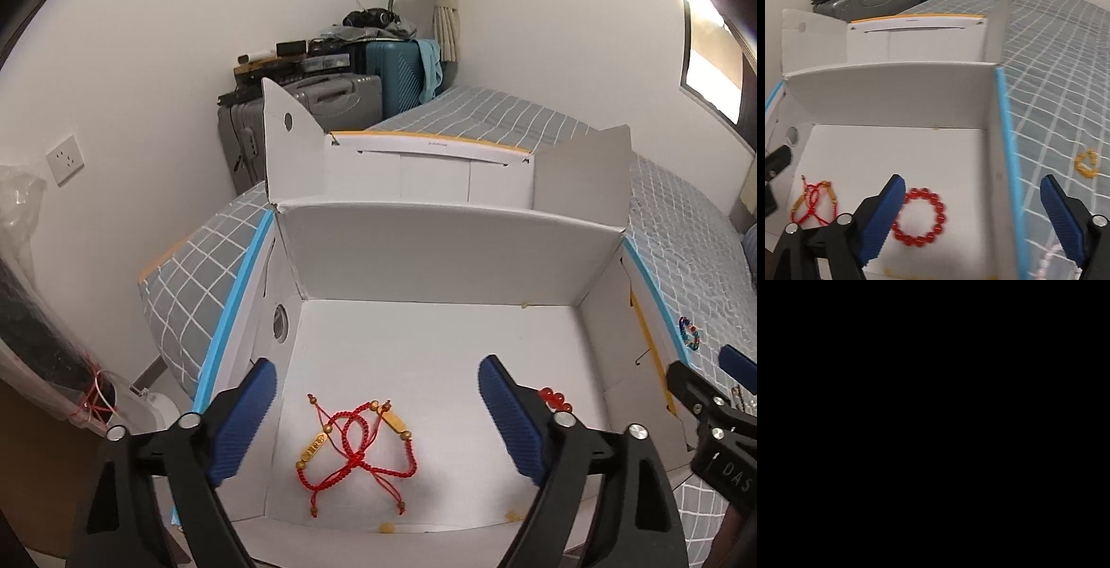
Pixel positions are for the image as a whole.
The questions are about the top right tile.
Input: How far apart, point to point, are the surface at 1036,51 and the grey checked bedspread at pixel 1103,57? A rough figure will do.
Output: 26 cm
Input: What depth would a depth sensor at the camera report for the surface at 825,133? A rough figure will do.
Output: 34 cm
Input: Estimate the distance between the camera and the grey checked bedspread at pixel 1103,57. A rough figure will do.
Output: 46 cm
Input: Give me the direct distance from the surface at 1017,54 to the surface at 825,133. A rough figure will do.
Output: 47 cm
Input: Determine whether the surface at 1017,54 or the surface at 838,153 is closer to the camera.
Output: the surface at 838,153
Input: Which is nearer to us in this shot, the surface at 1030,195 or the surface at 1036,51?
Output: the surface at 1030,195
Input: Distance of the surface at 830,20 from the lens? A rough figure will do.
Output: 35 cm
